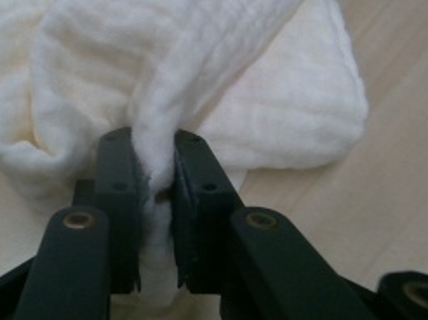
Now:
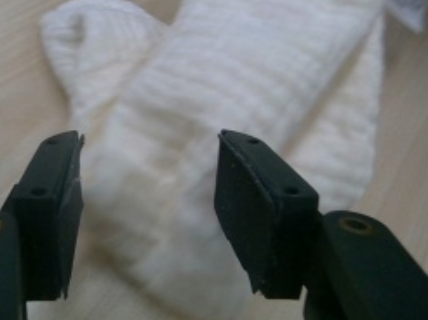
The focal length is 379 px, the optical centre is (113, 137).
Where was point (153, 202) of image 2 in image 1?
hidden
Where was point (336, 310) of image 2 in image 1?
on the gripper
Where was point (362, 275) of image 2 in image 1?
on the gripper
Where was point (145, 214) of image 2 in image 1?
hidden
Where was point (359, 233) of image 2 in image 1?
on the gripper
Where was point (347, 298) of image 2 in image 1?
on the gripper
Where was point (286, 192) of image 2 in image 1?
on the gripper
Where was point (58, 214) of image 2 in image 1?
on the gripper
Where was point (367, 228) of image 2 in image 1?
on the gripper
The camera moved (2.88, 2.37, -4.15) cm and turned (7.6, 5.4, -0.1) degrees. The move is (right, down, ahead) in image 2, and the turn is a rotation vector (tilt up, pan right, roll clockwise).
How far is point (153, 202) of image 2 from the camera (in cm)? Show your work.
Same point in image 1: hidden, so can't triangulate
Depth by eye ≈ 11.6 cm
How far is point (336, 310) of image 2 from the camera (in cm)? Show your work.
Same point in image 1: it moves with the camera, so can't triangulate
Depth by eye ≈ 6.2 cm
